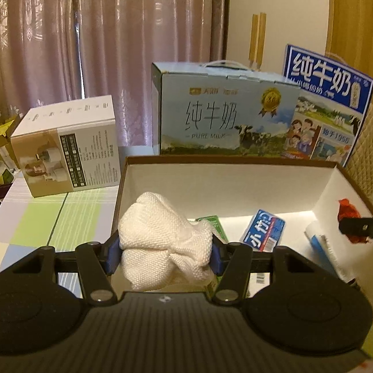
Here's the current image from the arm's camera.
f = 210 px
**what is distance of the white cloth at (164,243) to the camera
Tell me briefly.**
The distance between the lens and the white cloth at (164,243) is 12.5 centimetres.

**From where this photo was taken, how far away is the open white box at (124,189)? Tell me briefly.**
The open white box at (124,189) lies at roughly 22.6 centimetres from the camera.

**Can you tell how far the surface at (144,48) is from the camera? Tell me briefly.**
The depth of the surface at (144,48) is 104.0 centimetres.

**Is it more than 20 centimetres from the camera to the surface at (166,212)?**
No.

